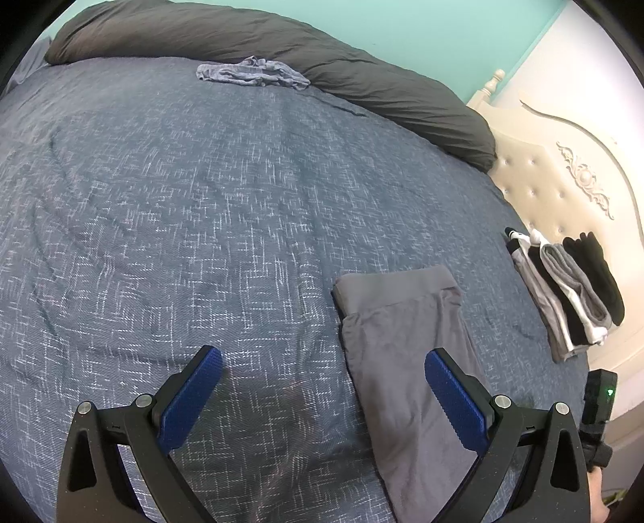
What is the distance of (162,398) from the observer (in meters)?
0.06

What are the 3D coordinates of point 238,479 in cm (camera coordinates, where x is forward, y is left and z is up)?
(10.6, 5.0, -12.1)

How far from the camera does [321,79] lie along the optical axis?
0.55 meters

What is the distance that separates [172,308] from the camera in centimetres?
14.3

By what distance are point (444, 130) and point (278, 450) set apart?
99.1 cm

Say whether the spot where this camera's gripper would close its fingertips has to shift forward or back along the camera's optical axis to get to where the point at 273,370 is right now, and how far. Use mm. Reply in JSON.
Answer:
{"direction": "forward", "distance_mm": 25}

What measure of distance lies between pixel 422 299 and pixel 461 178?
0.67 m

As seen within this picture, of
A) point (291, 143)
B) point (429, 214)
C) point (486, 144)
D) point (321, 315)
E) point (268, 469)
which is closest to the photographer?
point (268, 469)

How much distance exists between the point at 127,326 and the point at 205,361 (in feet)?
0.26

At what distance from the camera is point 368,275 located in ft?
0.72

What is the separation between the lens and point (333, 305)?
20.7cm

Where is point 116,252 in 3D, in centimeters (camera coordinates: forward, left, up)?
(13.8, 15.3, 1.8)

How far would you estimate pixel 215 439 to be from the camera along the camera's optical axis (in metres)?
0.12

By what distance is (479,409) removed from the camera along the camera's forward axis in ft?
0.20

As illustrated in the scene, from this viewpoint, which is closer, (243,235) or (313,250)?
(243,235)

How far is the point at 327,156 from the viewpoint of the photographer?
35.0 centimetres

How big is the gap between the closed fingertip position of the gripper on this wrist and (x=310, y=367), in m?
0.05

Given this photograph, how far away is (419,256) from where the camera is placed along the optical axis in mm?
310

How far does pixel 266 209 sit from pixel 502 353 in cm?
38.6

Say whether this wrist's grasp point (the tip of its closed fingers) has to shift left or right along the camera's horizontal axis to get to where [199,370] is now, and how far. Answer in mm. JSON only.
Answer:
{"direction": "left", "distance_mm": 49}

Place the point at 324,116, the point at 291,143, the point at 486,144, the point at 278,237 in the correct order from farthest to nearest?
the point at 486,144 > the point at 324,116 > the point at 291,143 > the point at 278,237

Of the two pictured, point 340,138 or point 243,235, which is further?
point 340,138

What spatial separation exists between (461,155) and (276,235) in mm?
970

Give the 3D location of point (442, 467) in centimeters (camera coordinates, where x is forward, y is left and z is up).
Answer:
(15.3, -10.5, -16.8)

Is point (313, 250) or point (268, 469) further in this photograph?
point (313, 250)

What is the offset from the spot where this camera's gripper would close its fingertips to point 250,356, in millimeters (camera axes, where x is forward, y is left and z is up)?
(23, 47, -18)

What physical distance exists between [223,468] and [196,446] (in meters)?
0.02
